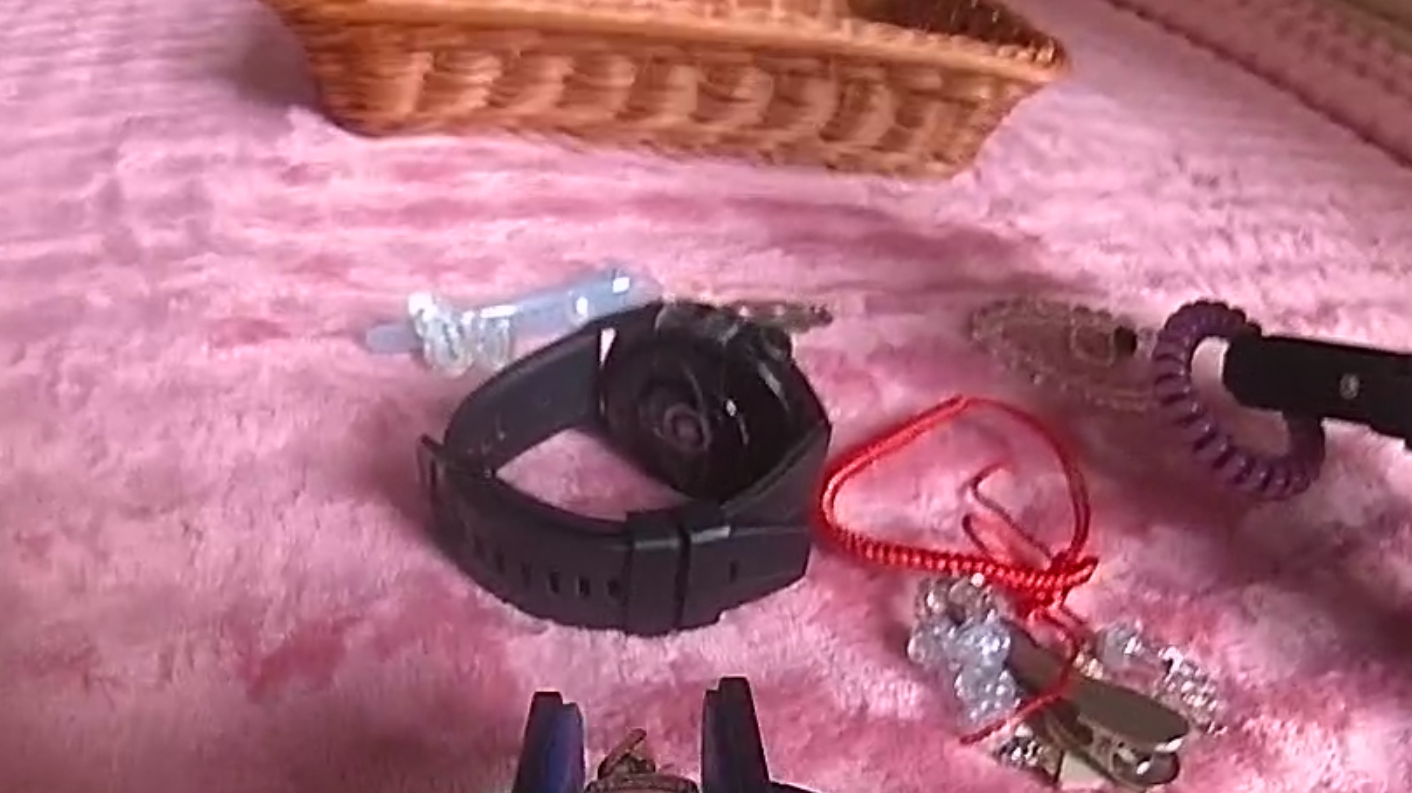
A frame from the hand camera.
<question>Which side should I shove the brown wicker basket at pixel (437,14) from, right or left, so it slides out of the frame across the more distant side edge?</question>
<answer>left</answer>
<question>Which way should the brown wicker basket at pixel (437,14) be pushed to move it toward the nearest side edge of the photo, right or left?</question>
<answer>left</answer>
